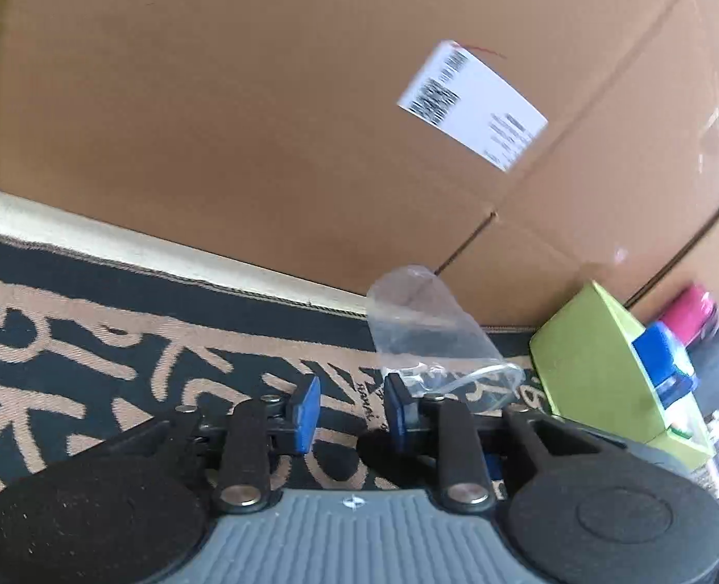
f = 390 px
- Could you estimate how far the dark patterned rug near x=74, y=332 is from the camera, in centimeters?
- 12.8 cm.
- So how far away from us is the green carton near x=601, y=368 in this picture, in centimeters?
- 27.6 cm.
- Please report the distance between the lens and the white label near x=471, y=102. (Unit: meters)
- 0.180 m.
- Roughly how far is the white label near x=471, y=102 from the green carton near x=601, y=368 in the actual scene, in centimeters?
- 24.0 cm.
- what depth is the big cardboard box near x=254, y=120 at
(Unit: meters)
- 0.166 m.
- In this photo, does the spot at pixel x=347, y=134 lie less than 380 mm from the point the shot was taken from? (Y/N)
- Y.
